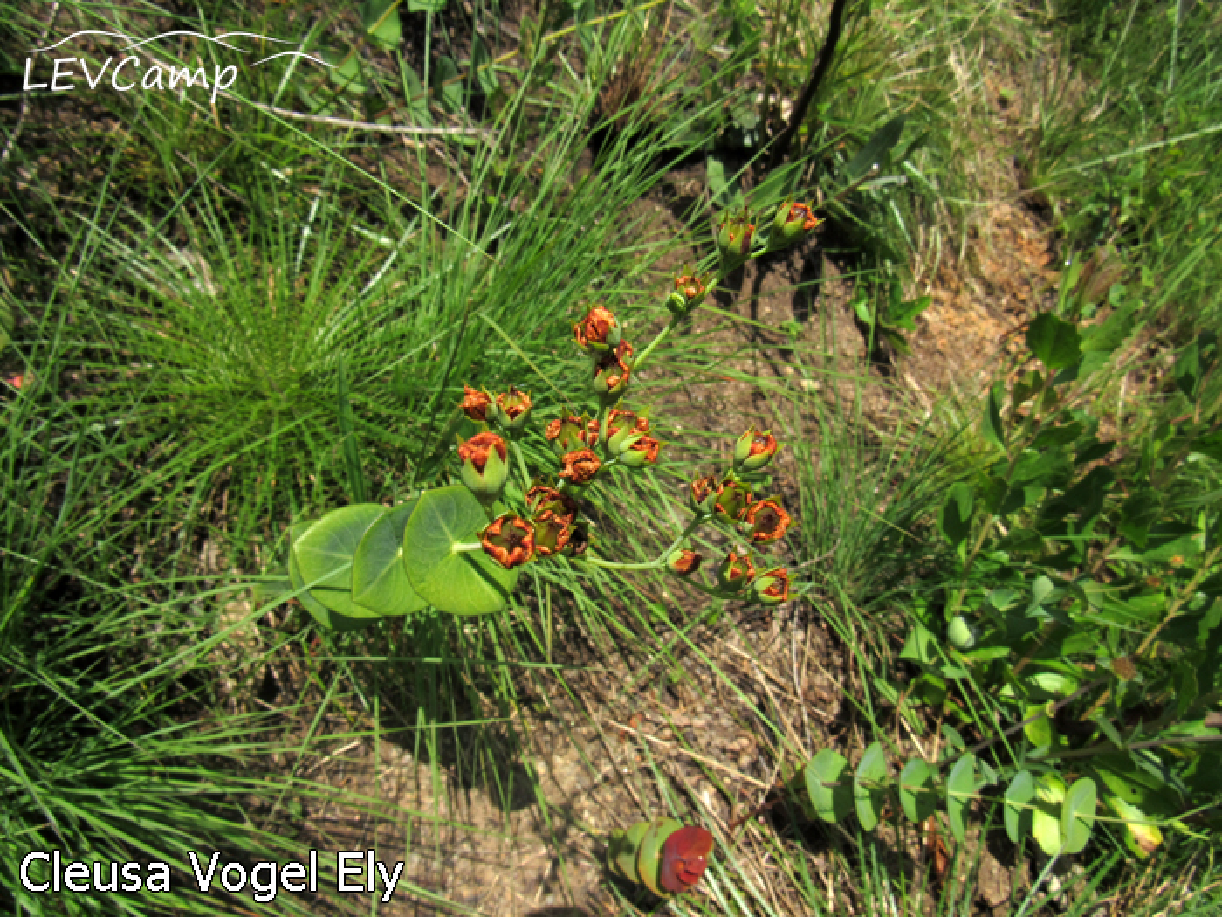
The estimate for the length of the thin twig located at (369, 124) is 9.0 cm.
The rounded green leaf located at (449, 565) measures 3.1 cm across.
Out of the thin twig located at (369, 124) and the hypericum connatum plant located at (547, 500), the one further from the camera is the thin twig.
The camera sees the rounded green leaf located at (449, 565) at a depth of 20.1 cm.
